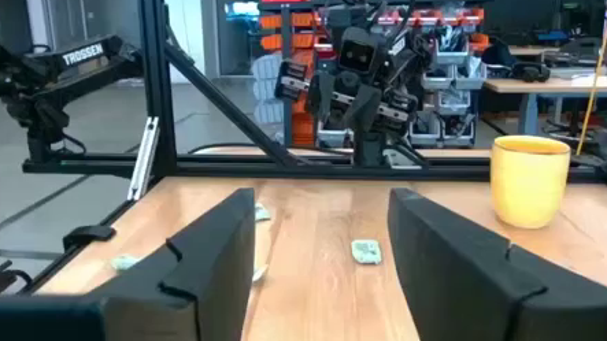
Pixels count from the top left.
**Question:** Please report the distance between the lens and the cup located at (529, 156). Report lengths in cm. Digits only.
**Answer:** 52.2

